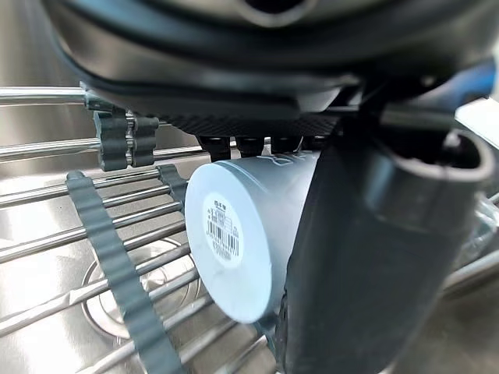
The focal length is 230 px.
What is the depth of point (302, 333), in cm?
6.5
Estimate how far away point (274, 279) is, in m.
0.080
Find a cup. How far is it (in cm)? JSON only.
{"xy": [245, 202], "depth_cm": 8.2}
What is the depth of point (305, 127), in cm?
7.4
